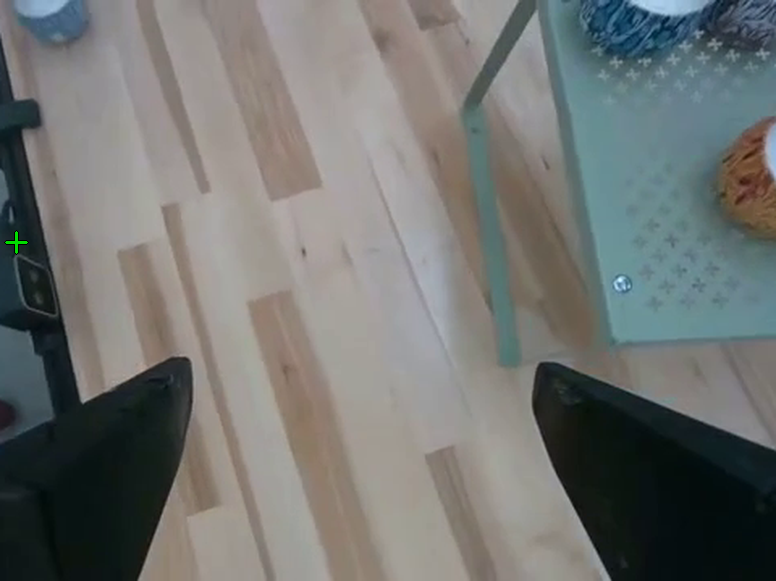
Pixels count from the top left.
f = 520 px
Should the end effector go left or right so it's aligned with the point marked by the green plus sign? left
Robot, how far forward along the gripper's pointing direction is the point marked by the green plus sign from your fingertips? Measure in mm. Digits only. 291
